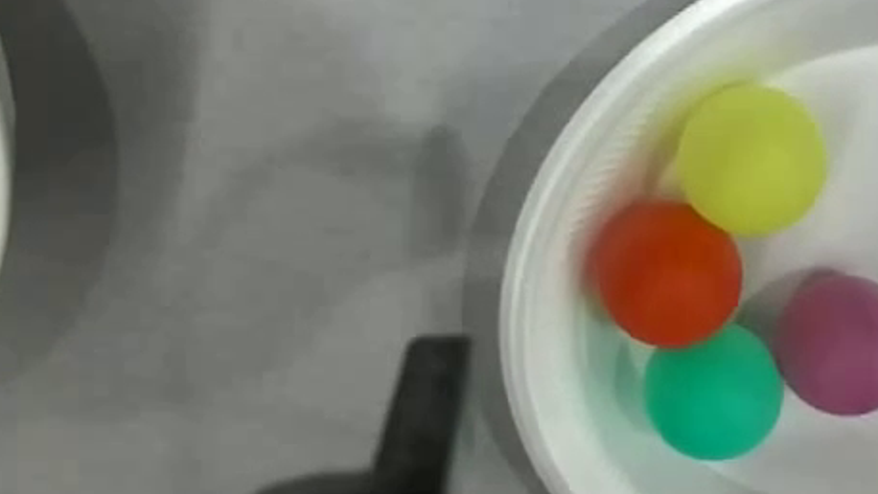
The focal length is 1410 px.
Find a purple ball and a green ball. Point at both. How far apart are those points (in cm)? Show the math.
Purple ball: pixel (850, 343), depth ≈ 38.4 cm
Green ball: pixel (712, 395), depth ≈ 38.7 cm
Offset in the image plane ≈ 4.0 cm
Depth offset = 38.7 - 38.4 = 0.3 cm
Total distance = √(offset in the image plane² + depth offset²) = √(4.0² + 0.3²) = 4.0 cm
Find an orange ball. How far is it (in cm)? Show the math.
Position in the image: (670, 276)
Opposite edges: (598, 230), (728, 319)
Span in the image = √((728 - 598)² + (319 - 230)²) = 158 px
Actual span ≈ 4.3 cm
Depth = focal length · actual span / span in the image = 1410 · 4.3 / 158 = 38.4 cm
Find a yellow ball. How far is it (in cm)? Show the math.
Position in the image: (750, 159)
Opposite edges: (681, 115), (816, 199)
Span in the image = √((816 - 681)² + (199 - 115)²) = 159 px
Actual span ≈ 4.2 cm
Depth = focal length · actual span / span in the image = 1410 · 4.2 / 159 = 37.2 cm
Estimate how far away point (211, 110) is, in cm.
38.1
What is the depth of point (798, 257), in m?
0.409
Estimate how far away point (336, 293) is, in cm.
40.8
